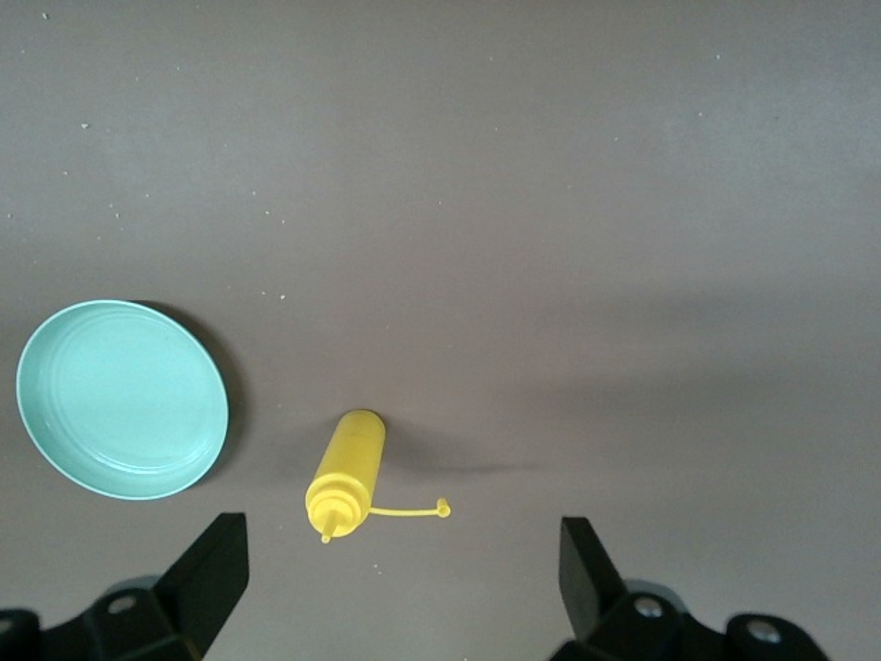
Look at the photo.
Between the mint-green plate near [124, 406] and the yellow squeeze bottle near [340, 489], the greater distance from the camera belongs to the mint-green plate.
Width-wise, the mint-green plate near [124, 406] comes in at 19.8 cm.
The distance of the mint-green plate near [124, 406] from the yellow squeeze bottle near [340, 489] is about 28.0 cm.
